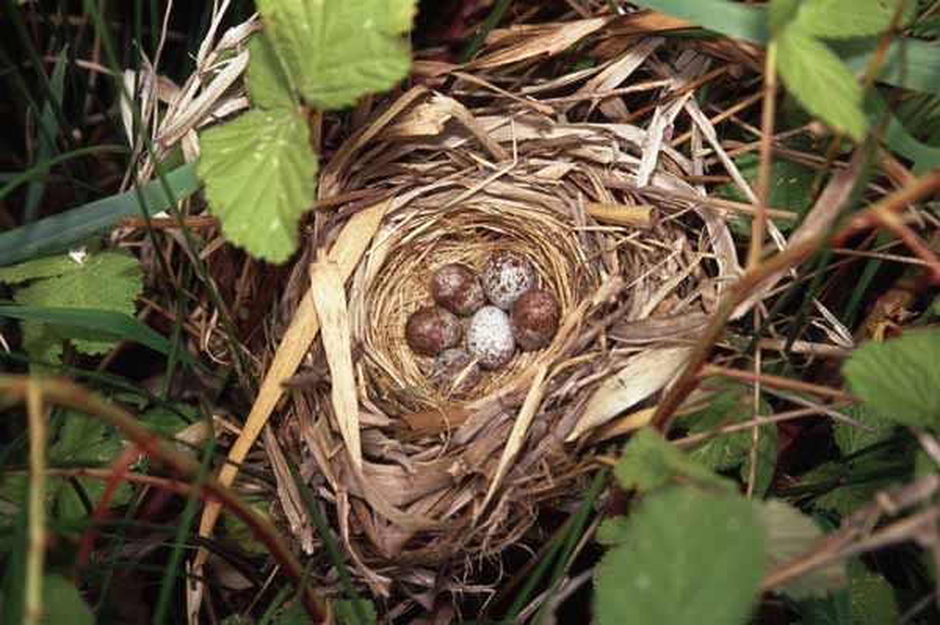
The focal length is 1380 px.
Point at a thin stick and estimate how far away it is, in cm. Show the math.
Location: (765, 157)
Edge pixels: (751, 268), (773, 39)
Span in the image = √((773 − 751)² + (268 − 39)²) = 230 px
Actual span ≈ 5.5 cm
Distance = focal length × actual span / span in the image = 1380 × 5.5 / 230 = 33.0 cm
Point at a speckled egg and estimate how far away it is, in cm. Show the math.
Location: (491, 337)
Edge pixels: (486, 306), (494, 368)
Span in the image = √((494 − 486)² + (368 − 306)²) = 63 px
Actual span ≈ 2.2 cm
Distance = focal length × actual span / span in the image = 1380 × 2.2 / 63 = 48.2 cm
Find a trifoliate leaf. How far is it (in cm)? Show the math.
Location: (259, 179)
Edge pixels: (256, 110), (265, 259)
Span in the image = √((265 − 256)² + (259 − 110)²) = 149 px
Actual span ≈ 3.8 cm
Distance = focal length × actual span / span in the image = 1380 × 3.8 / 149 = 35.2 cm
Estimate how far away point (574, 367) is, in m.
0.411
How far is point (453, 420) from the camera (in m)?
0.413
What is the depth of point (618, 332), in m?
0.406
